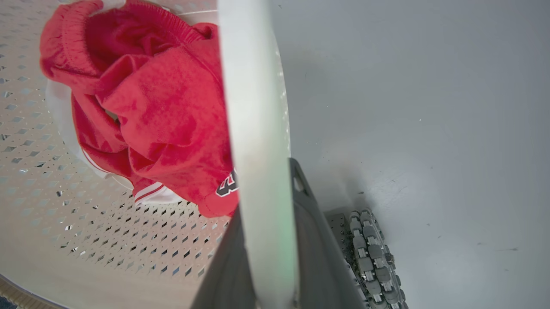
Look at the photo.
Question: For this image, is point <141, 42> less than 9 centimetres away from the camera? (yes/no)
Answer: No.

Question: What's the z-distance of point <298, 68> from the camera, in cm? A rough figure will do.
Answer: 40 centimetres.

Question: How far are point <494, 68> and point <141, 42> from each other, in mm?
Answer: 534 millimetres.

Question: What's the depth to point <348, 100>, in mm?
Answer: 420 millimetres.

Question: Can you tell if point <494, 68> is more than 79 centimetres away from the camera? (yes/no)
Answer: No.

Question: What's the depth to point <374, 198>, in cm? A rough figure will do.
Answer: 48 centimetres.

